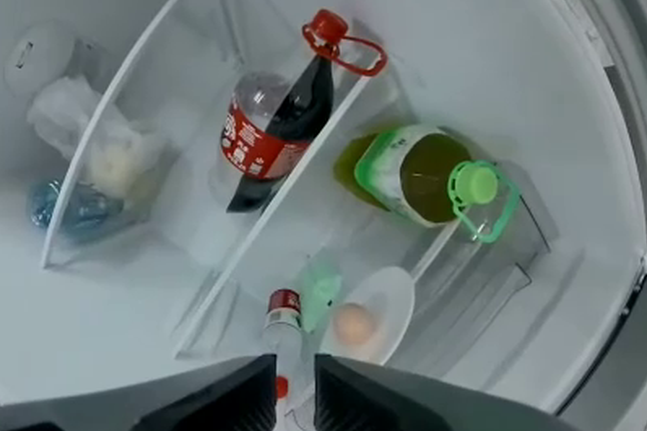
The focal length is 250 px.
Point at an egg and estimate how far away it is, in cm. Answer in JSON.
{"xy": [353, 324], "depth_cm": 24.6}
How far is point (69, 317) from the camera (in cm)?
20.9
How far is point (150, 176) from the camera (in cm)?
41.0
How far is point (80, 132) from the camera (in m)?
0.276
